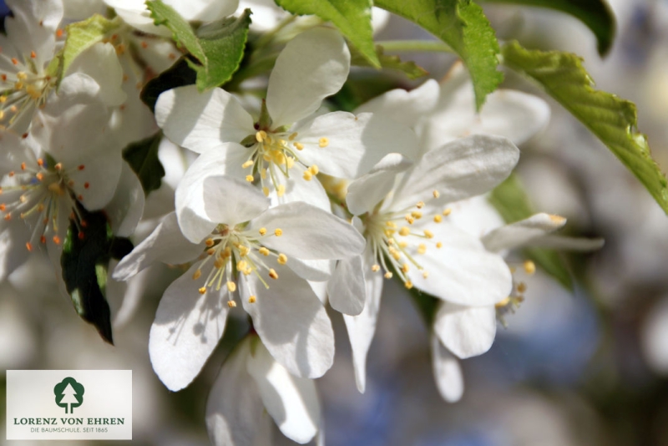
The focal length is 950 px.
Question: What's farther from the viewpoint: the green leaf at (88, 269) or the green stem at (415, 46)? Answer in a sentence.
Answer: The green stem sits farther back.

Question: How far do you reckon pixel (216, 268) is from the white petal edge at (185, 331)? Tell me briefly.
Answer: 1.0 centimetres or so.

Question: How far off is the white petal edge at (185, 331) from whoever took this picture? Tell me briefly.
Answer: Looks like 13.2 centimetres.

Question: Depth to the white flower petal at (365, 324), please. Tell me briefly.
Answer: Roughly 14.0 centimetres from the viewpoint.

